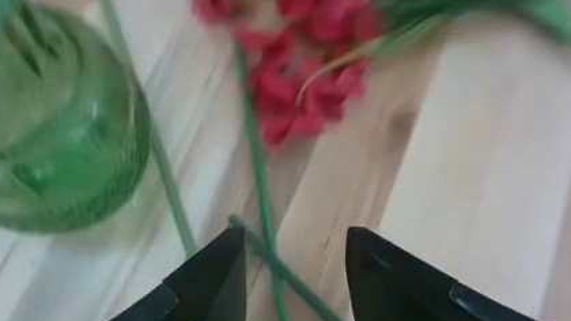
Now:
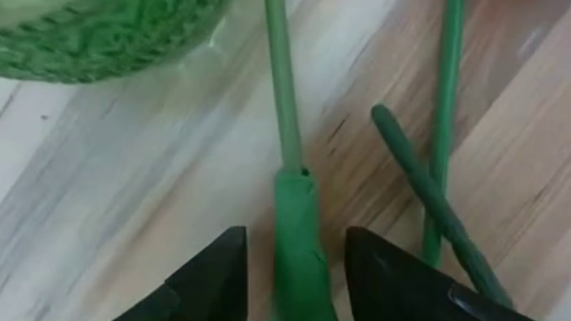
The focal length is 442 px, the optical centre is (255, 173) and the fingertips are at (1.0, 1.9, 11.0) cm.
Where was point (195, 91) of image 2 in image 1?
[126, 231]
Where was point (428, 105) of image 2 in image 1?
[257, 211]
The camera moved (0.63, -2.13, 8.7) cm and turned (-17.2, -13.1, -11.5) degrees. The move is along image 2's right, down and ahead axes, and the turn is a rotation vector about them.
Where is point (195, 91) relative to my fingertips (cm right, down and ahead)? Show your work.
In image 1: (126, 231)
Lens distortion: small
Without the rotation = (126, 231) rotated by (17.2, 13.1, 11.5) degrees = (234, 82)
Parallax in x = 234 - 195 = 39 px
Pixels from centre = 234 - 255 = -21 px
Depth = (focal length · move right - pixels from centre · move ahead) / parallax = (442 · 0.63 - (-21) · 8.7) / 39 = (278.46 - (-182.7)) / 39 = 461.16 / 39 = 11.8 cm
Right of the camera = (x - centre x) · depth / focal length = (195 - 255) · 11.8 / 442 = -1.6 cm
Down from the camera = (y - centre y) · depth / focal length = (91 - 173) · 11.8 / 442 = -2.2 cm
Offset = (right, down, depth) - fingertips = (-1.6, -2.2, 11.8) - (1.0, 1.9, 11.0) = (-2.6, -4.1, 0.8) cm
Between the fingers? no
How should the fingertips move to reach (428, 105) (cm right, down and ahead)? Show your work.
In image 1: (257, 211)
Lens distortion: small
Without the rotation = (257, 211) rotated by (17.2, 13.1, 11.5) degrees = (367, 87)
Parallax in x = 367 - 428 = -61 px
Pixels from centre = 367 - 255 = 112 px
Depth = (focal length · move right - pixels from centre · move ahead) / parallax = (442 · 0.63 - 112 · 8.7) / (-61) = (278.46 - 974.4) / (-61) = -695.94 / (-61) = 11.4 cm
Right of the camera = (x - centre x) · depth / focal length = (428 - 255) · 11.4 / 442 = 4.5 cm
Down from the camera = (y - centre y) · depth / focal length = (105 - 173) · 11.4 / 442 = -1.8 cm
Offset = (right, down, depth) - fingertips = (4.5, -1.8, 11.4) - (1.0, 1.9, 11.0) = (3.5, -3.7, 0.4) cm
Between the fingers? no
